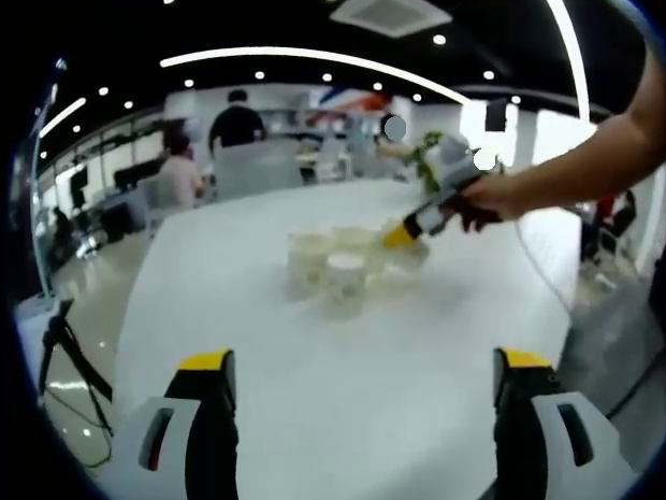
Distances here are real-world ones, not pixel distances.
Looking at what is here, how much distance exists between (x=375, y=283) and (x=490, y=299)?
0.22 m

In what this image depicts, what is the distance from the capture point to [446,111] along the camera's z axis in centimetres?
503.4

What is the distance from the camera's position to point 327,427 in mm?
180

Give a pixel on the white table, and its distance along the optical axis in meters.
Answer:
[346, 388], 0.223 meters

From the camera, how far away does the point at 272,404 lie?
0.665 feet

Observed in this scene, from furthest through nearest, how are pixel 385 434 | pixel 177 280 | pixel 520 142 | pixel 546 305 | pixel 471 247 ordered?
pixel 520 142 > pixel 471 247 > pixel 177 280 > pixel 546 305 > pixel 385 434

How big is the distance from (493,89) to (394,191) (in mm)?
4826

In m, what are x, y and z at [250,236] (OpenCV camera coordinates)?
(-0.228, -0.039, 0.606)

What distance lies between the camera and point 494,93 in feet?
11.64

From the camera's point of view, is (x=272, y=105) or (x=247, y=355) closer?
(x=247, y=355)

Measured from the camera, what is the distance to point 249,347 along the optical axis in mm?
276

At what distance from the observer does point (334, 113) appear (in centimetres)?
495.7

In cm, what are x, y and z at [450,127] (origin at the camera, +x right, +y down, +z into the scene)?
(318.8, -348.1, 513.0)

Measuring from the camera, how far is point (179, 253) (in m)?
0.53

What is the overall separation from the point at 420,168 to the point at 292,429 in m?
0.90

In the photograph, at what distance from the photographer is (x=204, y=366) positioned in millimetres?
87

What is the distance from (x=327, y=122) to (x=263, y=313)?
18.384ft

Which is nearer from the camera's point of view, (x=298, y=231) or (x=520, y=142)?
(x=298, y=231)
